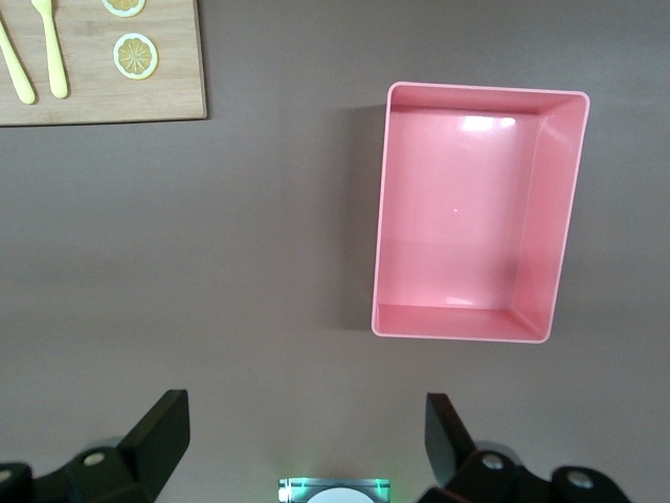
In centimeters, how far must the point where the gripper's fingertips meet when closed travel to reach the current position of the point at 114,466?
7.7

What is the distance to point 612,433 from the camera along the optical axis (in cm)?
68.2

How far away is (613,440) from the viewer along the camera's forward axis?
685 millimetres

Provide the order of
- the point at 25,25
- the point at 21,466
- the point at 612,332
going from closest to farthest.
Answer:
1. the point at 21,466
2. the point at 25,25
3. the point at 612,332

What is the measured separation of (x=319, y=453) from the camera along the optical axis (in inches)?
27.37

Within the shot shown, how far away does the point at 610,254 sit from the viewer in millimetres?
617

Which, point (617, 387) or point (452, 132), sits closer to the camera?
point (452, 132)

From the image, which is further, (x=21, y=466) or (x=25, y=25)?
(x=25, y=25)

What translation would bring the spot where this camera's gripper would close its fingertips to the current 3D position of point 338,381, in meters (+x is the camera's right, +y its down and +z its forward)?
(0.012, 0.152, 0.502)

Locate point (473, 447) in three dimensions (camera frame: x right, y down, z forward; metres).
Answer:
(0.039, 0.056, 0.117)

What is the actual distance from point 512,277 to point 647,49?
362 mm

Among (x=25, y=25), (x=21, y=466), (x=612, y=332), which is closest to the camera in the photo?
(x=21, y=466)

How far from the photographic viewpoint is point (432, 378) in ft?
2.18

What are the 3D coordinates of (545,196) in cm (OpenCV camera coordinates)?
(28.8, -7.8, 55.6)

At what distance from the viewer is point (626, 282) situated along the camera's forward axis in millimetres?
626

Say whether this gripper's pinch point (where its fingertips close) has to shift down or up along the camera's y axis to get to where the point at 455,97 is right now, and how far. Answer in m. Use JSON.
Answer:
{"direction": "up", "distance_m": 0.260}

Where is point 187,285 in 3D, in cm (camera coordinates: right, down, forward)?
(-23.4, 5.1, 63.3)

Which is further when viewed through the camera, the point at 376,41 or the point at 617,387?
the point at 617,387

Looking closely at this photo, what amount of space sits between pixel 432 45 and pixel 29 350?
0.78 metres

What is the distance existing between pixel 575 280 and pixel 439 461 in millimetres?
605

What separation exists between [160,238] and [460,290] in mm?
469

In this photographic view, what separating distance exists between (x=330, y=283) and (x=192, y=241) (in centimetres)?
22.1

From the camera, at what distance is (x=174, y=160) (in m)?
0.59

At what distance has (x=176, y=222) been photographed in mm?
612

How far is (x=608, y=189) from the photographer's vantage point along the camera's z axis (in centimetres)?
59.6

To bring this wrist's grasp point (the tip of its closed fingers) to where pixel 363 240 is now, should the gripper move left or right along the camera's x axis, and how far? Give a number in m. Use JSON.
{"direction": "right", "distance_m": 0.050}

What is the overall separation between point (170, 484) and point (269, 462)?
18.5 cm
